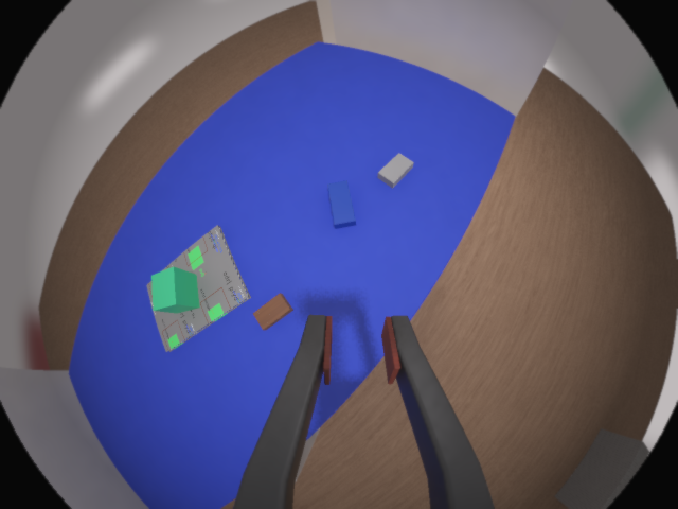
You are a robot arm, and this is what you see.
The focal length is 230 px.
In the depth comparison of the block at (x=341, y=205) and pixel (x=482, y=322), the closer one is the block at (x=341, y=205).
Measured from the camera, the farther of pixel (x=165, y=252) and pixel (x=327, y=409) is pixel (x=165, y=252).
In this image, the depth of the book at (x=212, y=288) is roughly 28 centimeters.
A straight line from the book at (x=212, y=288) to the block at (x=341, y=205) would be 21 centimeters long.
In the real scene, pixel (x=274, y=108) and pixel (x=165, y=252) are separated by 34 centimeters, point to point.
